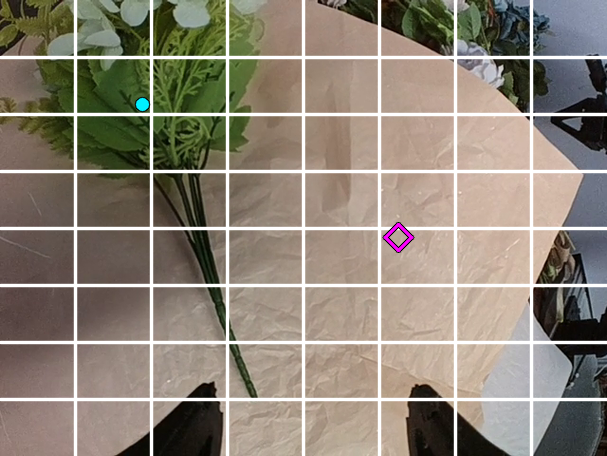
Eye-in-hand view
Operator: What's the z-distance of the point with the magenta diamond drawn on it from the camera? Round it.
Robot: 26 cm.
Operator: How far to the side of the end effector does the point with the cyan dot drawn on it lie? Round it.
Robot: 9 cm to the left.
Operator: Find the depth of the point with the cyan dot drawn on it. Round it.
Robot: 15 cm.
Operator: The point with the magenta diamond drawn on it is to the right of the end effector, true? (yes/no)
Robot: Yes.
